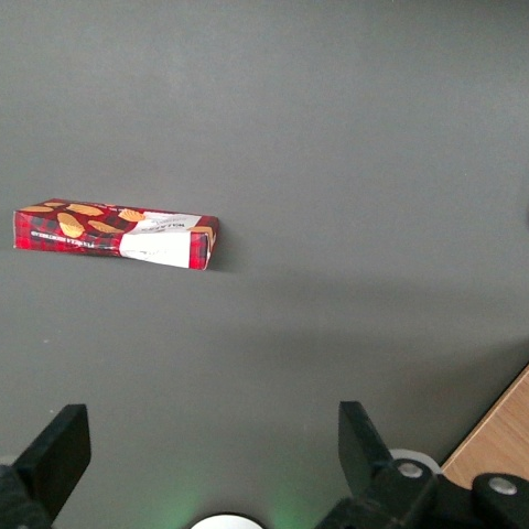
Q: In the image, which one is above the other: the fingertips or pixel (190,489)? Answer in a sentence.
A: In the image, the fingertips are above pixel (190,489).
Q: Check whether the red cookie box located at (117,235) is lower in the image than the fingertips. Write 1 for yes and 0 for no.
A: 0.
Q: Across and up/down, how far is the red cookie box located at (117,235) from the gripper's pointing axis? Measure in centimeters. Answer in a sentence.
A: The sideways and vertical offset from the gripper's axis to the red cookie box located at (117,235) is 11.8 cm left and 4.0 cm up.
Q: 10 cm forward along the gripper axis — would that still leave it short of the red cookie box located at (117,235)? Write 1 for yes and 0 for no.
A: 1
